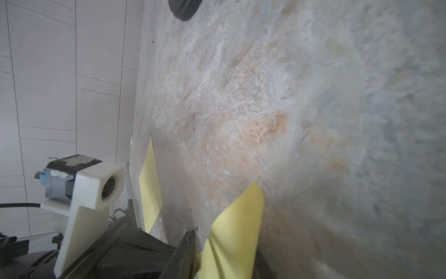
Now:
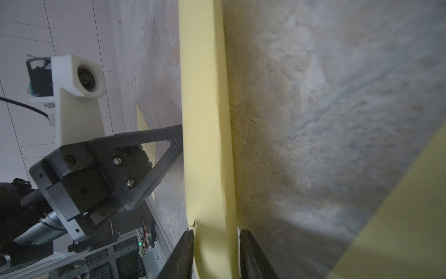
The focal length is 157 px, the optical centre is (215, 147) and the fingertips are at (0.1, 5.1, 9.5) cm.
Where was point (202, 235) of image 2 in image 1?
out of view
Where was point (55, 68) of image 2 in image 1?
[79, 186]
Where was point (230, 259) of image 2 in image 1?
out of view
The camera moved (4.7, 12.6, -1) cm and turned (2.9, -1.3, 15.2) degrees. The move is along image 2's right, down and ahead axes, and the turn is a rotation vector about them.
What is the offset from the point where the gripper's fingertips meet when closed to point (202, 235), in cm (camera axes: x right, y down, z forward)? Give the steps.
Match in image 1: out of view, so can't triangulate
Depth by eye ≈ 8.6 cm
Right of the camera ≈ -0.7 cm
Down from the camera ≈ 4.5 cm
From the fingertips = (right, down, depth) − fingertips = (-0.7, 4.5, 8.6) − (0.1, 5.1, 9.5) = (-0.8, -0.6, -0.9) cm
Would the fingertips close on that exact spot? yes
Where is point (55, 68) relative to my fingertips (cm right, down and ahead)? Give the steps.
Match in image 1: (79, 186)
Lens distortion: small
Corrected for the turn = (79, 186) rotated by (-2.9, 1.3, -15.2) degrees = (98, 228)
Disparity in y = 228 − 68 = 160 px
Pixels from centre = 228 − 147 = 81 px
Depth = (focal length × move down − pixels from centre × move ahead) ÷ disparity = (157 × 12.6 − 81 × (-1)) ÷ 160 = (1978.2 − (-81)) ÷ 160 = 2059.2 ÷ 160 = 12.9 cm
Right of the camera ≈ -13.2 cm
Down from the camera ≈ -6.1 cm
From the fingertips = (right, down, depth) − fingertips = (-13.2, -6.1, 12.9) − (0.1, 5.1, 9.5) = (-13.3, -11.2, 3.4) cm
Would the fingertips close on that exact spot? no
